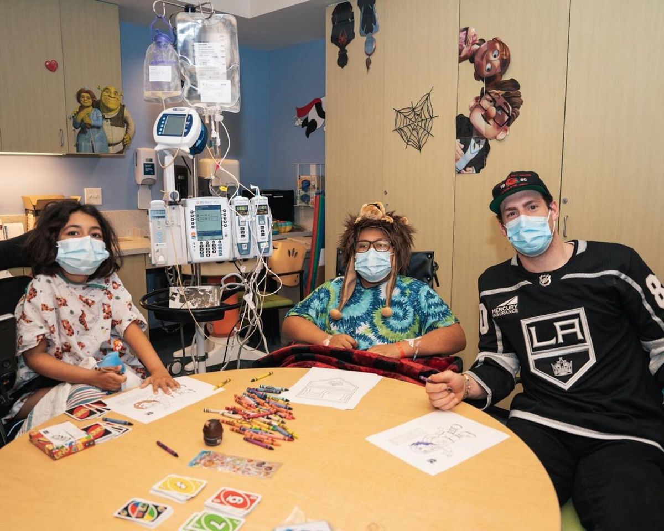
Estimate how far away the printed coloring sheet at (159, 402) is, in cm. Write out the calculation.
Edges: (115, 413), (215, 385)
Actual size ~ 28.8 cm
Size in pixels = sqrt((215 - 115)**2 + (413 - 385)**2) = 104 px
Focal length ~ 550 px
Distance = focal length * actual size / size in pixels = 550 * 28.8 / 104 = 152.3 cm
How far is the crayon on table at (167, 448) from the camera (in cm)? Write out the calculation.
Edges: (156, 441), (178, 457)
Actual size ~ 6.1 cm
Size in pixels = sqrt((178 - 156)**2 + (457 - 441)**2) = 27 px
Distance = focal length * actual size / size in pixels = 550 * 6.1 / 27 = 124.3 cm
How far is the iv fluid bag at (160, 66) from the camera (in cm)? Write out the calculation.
Edges: (161, 31), (161, 102)
Actual size ~ 29.7 cm
Size in pixels = 102 - 31 = 71 px
Distance = focal length * actual size / size in pixels = 550 * 29.7 / 71 = 230.1 cm
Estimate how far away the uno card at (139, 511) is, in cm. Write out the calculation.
Edges: (113, 515), (172, 510)
Actual size ~ 10.8 cm
Size in pixels = sqrt((172 - 113)**2 + (515 - 510)**2) = 59 px
Distance = focal length * actual size / size in pixels = 550 * 10.8 / 59 = 100.7 cm
